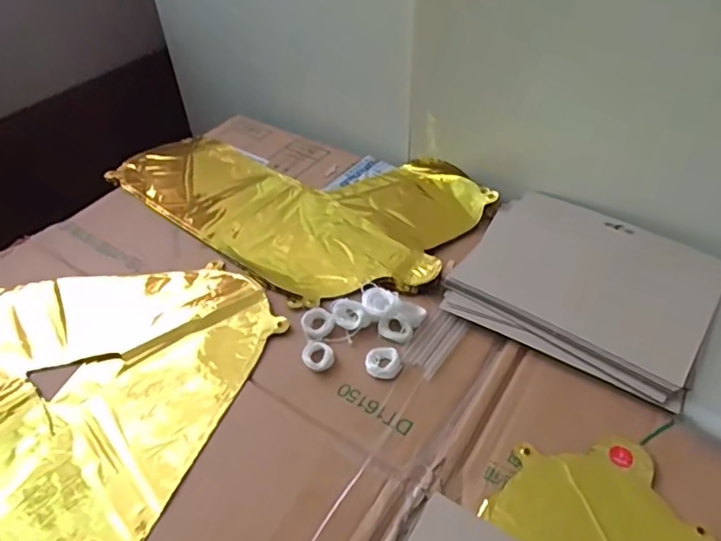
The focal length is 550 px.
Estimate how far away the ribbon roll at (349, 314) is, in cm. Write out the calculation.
Opposite edges: (331, 314), (366, 314)
True span ≈ 3.0 cm
Apparent span = 366 − 331 = 35 px
Depth = focal length × true span ÷ apparent span = 550 × 3.0 ÷ 35 = 47.1 cm
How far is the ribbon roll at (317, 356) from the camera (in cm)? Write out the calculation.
Opposite edges: (301, 356), (334, 356)
True span ≈ 2.7 cm
Apparent span = 334 − 301 = 33 px
Depth = focal length × true span ÷ apparent span = 550 × 2.7 ÷ 33 = 45.0 cm
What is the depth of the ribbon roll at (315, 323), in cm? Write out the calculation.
Opposite edges: (300, 323), (335, 323)
True span ≈ 2.9 cm
Apparent span = 335 − 300 = 35 px
Depth = focal length × true span ÷ apparent span = 550 × 2.9 ÷ 35 = 45.6 cm
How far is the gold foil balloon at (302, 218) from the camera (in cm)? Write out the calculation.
Opposite edges: (105, 179), (482, 216)
True span ≈ 41.7 cm
Apparent span = √((482 − 105)² + (216 − 179)²) = 379 px
Depth = focal length × true span ÷ apparent span = 550 × 41.7 ÷ 379 = 60.5 cm
